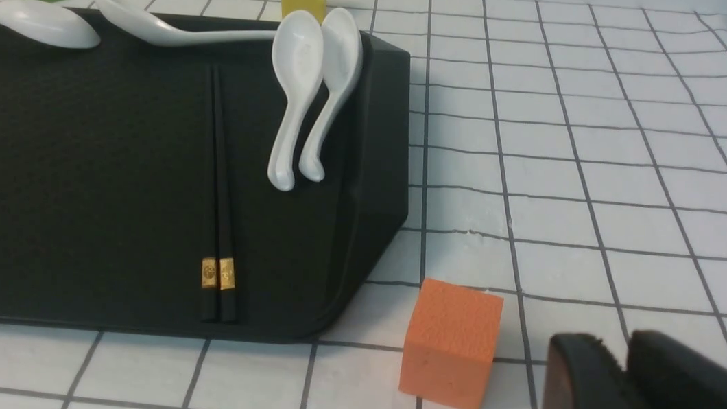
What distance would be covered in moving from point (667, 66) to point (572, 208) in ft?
0.640

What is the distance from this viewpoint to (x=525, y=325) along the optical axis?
0.284 metres

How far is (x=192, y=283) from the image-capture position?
29.7cm

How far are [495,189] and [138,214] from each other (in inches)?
7.85

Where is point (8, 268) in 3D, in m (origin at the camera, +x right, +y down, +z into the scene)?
(-0.172, 0.031, 0.302)

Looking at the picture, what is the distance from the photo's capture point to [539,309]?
0.292m

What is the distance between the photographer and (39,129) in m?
0.391

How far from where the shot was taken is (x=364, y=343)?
27.7 centimetres

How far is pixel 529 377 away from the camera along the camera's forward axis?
263 millimetres

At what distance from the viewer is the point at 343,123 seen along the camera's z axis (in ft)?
1.293

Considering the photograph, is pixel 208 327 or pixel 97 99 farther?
pixel 97 99

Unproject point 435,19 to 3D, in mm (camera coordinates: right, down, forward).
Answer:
(60, -156, 533)

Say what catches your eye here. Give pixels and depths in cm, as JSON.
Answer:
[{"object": "orange cube", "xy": [451, 344], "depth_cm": 23.4}]

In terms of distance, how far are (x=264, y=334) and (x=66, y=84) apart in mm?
266

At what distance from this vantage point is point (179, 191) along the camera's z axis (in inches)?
13.74

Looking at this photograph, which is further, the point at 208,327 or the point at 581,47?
the point at 581,47

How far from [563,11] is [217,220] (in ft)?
1.216

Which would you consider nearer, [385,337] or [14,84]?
[385,337]
